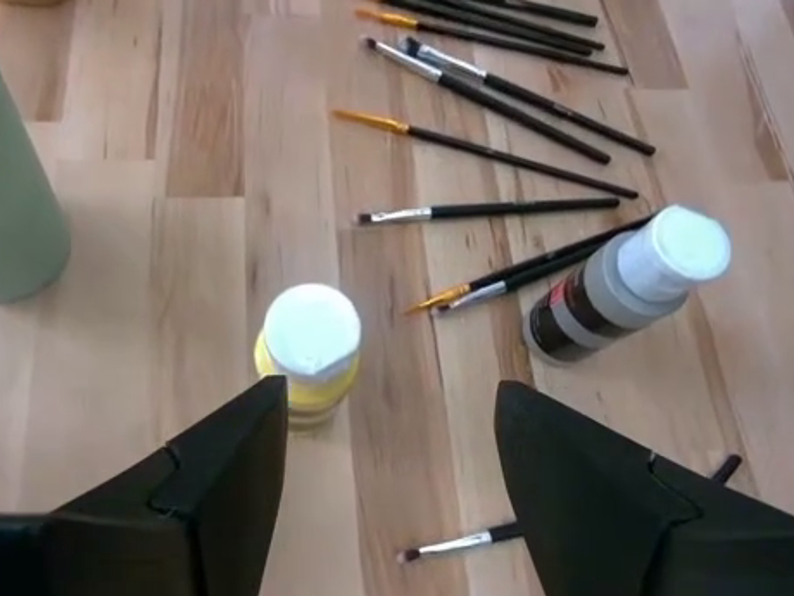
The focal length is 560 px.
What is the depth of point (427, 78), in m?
0.317
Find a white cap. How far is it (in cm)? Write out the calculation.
Pixel: (675, 256)
Edge pixels: (655, 217), (689, 287)
Size in the image = √((689 − 655)² + (287 − 217)²) = 78 px
Real size ≈ 2.5 cm
Distance = focal length × real size / size in the image = 560 × 2.5 / 78 = 17.9 cm
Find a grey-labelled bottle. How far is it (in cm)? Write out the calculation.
Pixel: (636, 278)
Edge pixels: (603, 248), (648, 326)
Size in the image = √((648 − 603)² + (326 − 248)²) = 90 px
Real size ≈ 3.3 cm
Distance = focal length × real size / size in the image = 560 × 3.3 / 90 = 20.5 cm
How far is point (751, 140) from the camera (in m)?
0.329
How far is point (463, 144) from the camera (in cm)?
30.0
